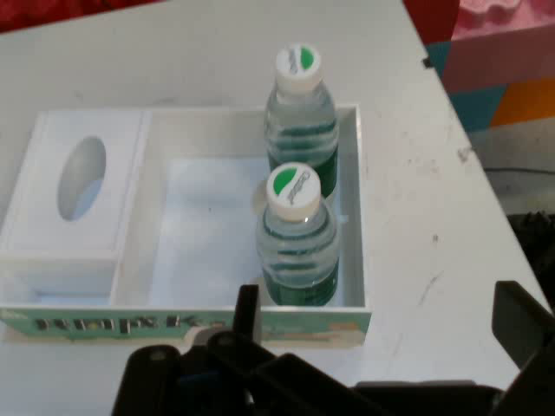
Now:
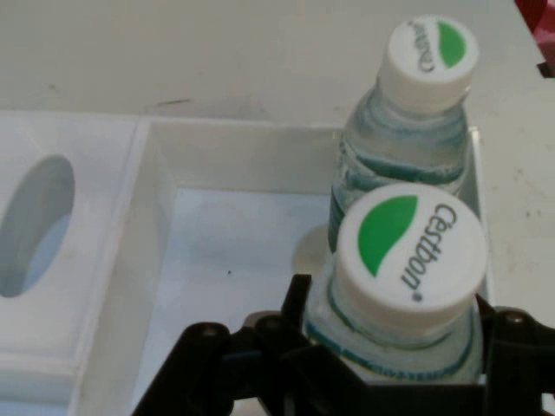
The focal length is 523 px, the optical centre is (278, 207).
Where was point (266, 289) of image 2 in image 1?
[234, 219]
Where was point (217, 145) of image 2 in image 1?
[196, 125]
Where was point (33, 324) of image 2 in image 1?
[89, 235]
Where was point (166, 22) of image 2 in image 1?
[157, 41]
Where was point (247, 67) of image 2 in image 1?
[217, 71]
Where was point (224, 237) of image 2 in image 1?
[205, 188]
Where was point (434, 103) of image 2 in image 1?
[301, 89]
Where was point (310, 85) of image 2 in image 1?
[262, 82]
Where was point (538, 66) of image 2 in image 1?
[423, 60]
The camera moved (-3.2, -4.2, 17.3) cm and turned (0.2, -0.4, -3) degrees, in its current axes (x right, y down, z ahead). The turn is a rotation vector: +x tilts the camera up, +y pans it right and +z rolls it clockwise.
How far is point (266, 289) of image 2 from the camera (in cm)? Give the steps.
In image 1: (234, 219)
Lens distortion: small
With the camera's turn undone = (234, 219) rotated by (-0.2, 0.4, 3) degrees = (237, 219)
Parallax in y = 219 - 289 = -70 px
Pixels from centre = 219 - 207 = 12 px
Depth = (focal length * move down - pixels from centre * move ahead) / parallax = (523 * (-4.2) - 12 * 17.3) / (-70) = (-2196.6 - 207.6) / (-70) = -2404.2 / (-70) = 34.3 cm
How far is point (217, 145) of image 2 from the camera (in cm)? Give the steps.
In image 1: (196, 125)
Lens distortion: small
With the camera's turn undone = (196, 125) rotated by (-0.2, 0.4, 3) degrees = (204, 123)
Parallax in y = 123 - 145 = -22 px
Pixels from centre = 123 - 207 = -84 px
Depth = (focal length * move down - pixels from centre * move ahead) / parallax = (523 * (-4.2) - (-84) * 17.3) / (-22) = (-2196.6 - (-1453.2)) / (-22) = -743.4 / (-22) = 33.8 cm
